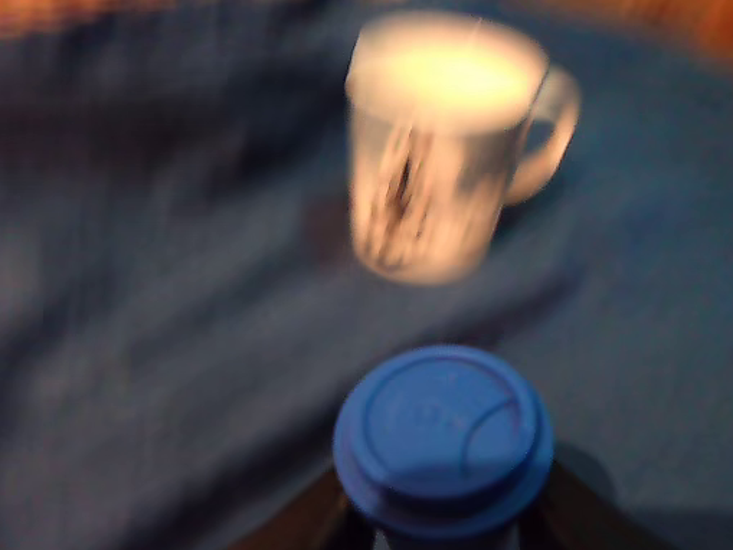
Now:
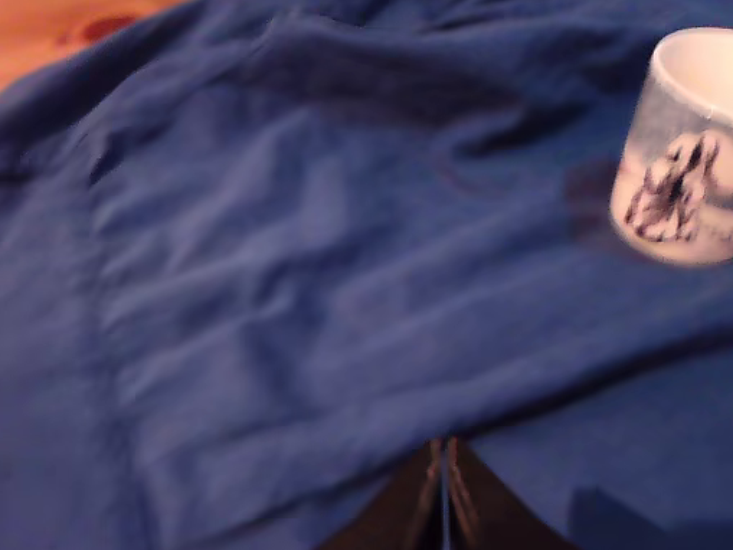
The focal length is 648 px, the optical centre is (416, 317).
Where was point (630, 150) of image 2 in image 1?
[351, 178]
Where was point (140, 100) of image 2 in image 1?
out of view
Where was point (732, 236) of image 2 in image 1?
[463, 248]
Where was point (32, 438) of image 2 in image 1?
out of view
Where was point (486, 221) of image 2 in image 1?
[214, 270]
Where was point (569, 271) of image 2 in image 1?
[313, 308]
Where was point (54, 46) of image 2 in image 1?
out of view
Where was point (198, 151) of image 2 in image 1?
out of view
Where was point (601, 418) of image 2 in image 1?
hidden
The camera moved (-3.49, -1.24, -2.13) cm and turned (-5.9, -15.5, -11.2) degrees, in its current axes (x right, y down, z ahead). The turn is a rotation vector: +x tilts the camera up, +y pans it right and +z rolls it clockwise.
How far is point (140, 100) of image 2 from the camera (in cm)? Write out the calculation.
Same point in image 1: out of view, so can't triangulate
Depth ≈ 31.3 cm
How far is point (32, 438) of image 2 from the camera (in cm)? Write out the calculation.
Same point in image 1: out of view, so can't triangulate
Depth ≈ 21.5 cm
